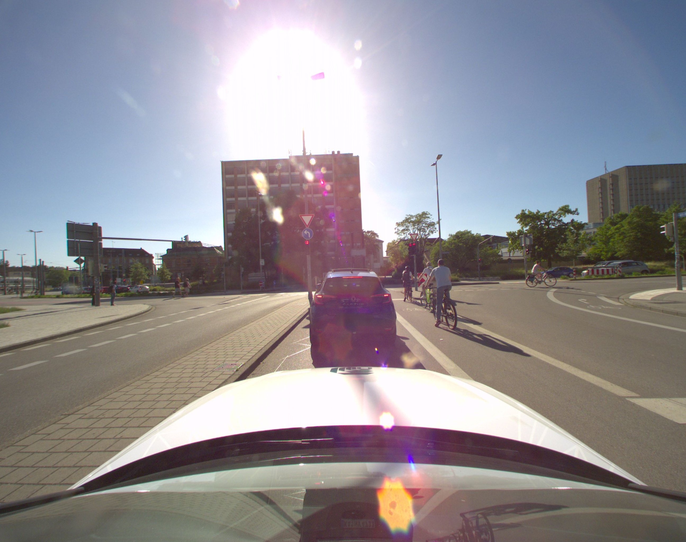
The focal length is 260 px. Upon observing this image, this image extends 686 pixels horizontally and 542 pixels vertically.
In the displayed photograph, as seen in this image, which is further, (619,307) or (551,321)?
(619,307)

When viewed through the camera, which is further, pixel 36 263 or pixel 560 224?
pixel 36 263

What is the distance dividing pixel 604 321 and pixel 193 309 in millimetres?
16402

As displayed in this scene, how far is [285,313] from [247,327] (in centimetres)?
216

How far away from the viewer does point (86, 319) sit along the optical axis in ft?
36.8

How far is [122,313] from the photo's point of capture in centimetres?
1270

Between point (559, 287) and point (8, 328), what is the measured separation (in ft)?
87.8

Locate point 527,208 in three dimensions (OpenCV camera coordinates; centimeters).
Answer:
(3199, -1075, 4560)

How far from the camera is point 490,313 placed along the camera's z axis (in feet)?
28.9

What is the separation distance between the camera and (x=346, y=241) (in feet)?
262

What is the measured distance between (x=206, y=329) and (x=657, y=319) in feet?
41.5

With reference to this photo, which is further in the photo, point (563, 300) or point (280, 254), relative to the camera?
point (280, 254)

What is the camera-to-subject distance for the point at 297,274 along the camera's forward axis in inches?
2256

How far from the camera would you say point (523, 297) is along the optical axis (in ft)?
41.5

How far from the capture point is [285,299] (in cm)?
1540

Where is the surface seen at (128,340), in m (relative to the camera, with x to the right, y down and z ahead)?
(-5.59, 1.78, 6.54)

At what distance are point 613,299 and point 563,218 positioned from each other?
4521cm

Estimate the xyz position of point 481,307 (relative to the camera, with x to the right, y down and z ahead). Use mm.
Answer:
(5209, 1467, 10039)

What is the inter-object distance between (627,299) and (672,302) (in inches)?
52.3

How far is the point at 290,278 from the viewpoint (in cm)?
6347

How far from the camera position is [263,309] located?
36.4 feet

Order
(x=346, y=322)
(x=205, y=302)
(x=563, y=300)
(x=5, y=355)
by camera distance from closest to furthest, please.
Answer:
(x=346, y=322) → (x=5, y=355) → (x=563, y=300) → (x=205, y=302)

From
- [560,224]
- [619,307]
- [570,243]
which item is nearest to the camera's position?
[619,307]
